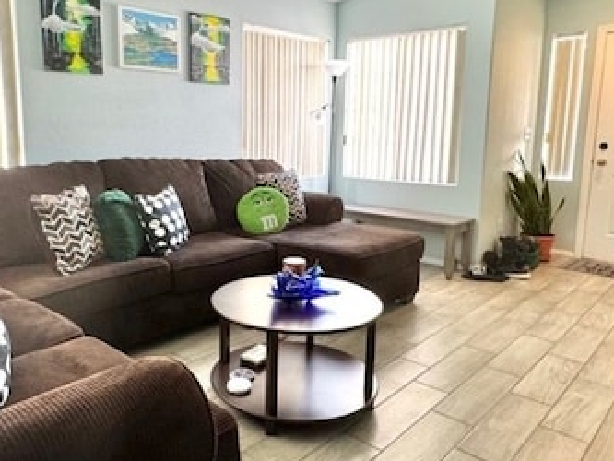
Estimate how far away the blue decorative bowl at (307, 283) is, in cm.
252.7
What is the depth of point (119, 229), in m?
3.144
